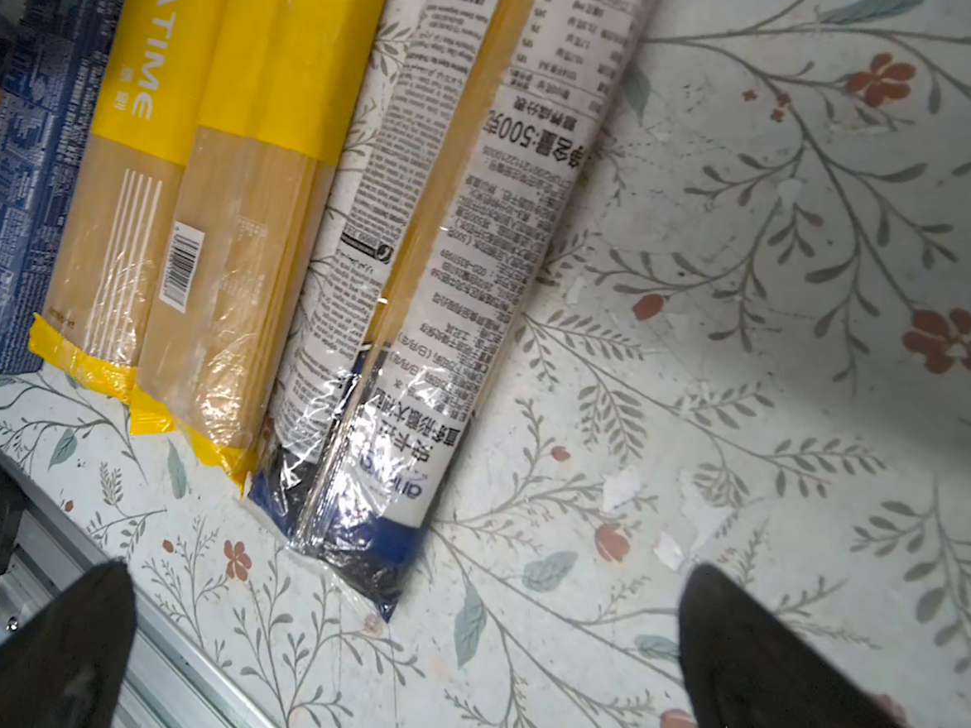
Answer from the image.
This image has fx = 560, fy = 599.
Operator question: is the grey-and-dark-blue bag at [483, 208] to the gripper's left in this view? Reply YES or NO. NO.
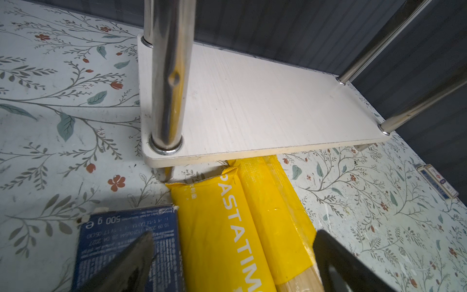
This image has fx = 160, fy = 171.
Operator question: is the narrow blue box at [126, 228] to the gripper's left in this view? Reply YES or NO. YES.
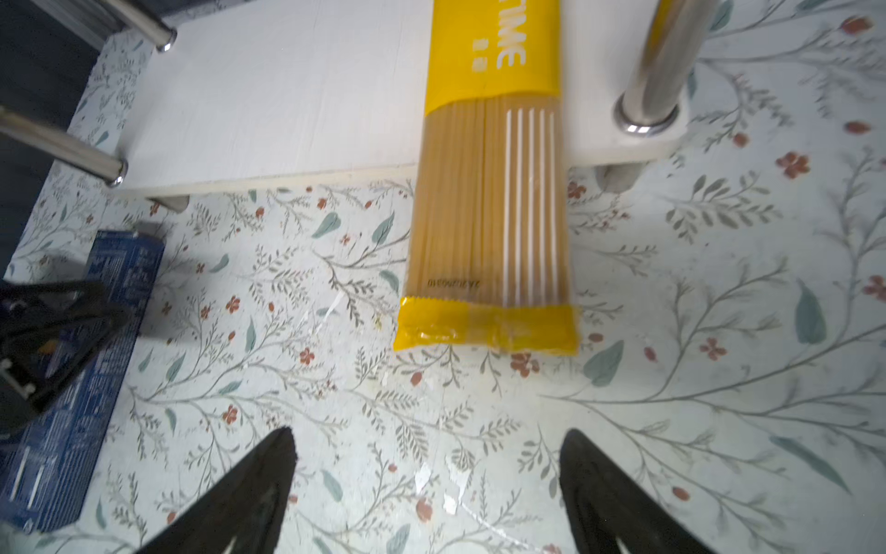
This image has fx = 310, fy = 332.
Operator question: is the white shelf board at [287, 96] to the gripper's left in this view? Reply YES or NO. YES.
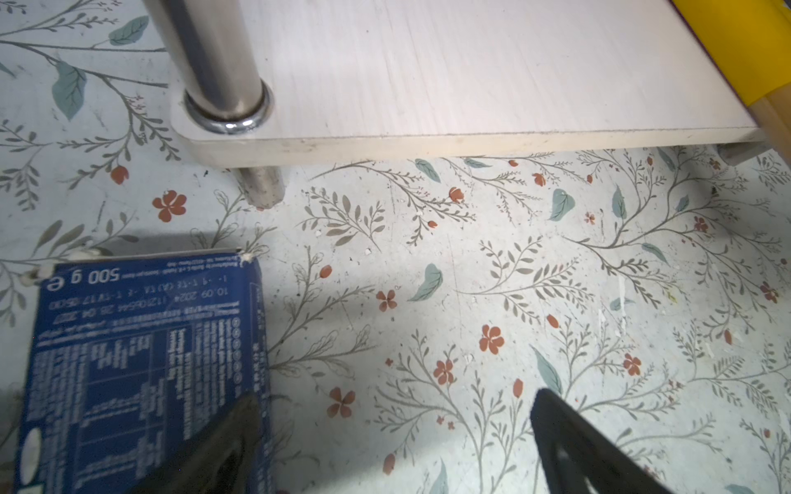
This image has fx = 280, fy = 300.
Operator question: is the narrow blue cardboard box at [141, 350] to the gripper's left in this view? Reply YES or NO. YES.
